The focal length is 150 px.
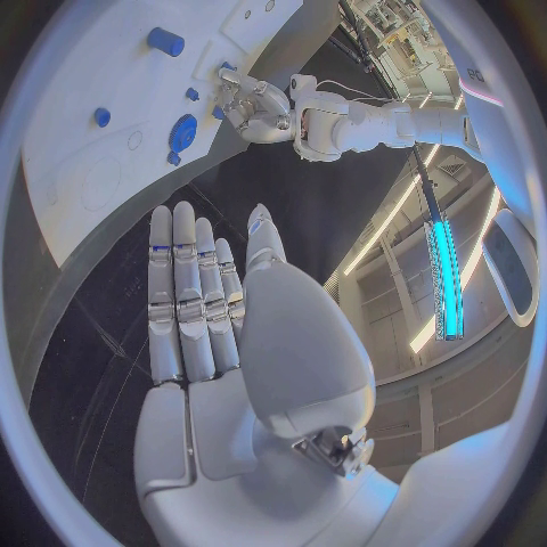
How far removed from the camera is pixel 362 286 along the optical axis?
8.563 ft

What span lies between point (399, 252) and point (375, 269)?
0.585 m

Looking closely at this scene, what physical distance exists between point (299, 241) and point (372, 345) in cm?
213.7

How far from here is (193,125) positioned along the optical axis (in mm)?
206

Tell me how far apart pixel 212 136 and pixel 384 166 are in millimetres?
1454

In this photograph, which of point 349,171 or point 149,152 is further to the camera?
point 349,171

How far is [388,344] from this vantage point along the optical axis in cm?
198.7

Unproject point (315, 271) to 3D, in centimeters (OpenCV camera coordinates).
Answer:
(43.2, -0.9, 138.5)

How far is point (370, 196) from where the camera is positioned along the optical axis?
1124 millimetres

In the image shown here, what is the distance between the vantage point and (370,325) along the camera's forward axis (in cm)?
234.1

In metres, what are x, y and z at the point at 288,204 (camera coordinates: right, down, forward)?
(0.158, -0.426, 1.143)

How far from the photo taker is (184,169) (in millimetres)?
312

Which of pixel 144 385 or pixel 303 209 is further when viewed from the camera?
pixel 303 209

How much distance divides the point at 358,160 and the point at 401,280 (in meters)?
1.739

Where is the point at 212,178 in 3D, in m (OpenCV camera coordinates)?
(-0.348, -0.472, 0.851)

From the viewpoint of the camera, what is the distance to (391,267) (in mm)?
2016

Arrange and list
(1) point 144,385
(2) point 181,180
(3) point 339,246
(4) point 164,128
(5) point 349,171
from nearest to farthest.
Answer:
(4) point 164,128 → (2) point 181,180 → (1) point 144,385 → (5) point 349,171 → (3) point 339,246

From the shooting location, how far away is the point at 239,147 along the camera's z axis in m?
0.603

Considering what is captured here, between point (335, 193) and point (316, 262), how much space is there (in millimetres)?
516

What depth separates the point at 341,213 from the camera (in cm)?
118.5

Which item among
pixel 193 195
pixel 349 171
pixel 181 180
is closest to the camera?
pixel 181 180

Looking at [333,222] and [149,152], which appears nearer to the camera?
[149,152]

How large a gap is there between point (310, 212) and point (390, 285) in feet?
7.266
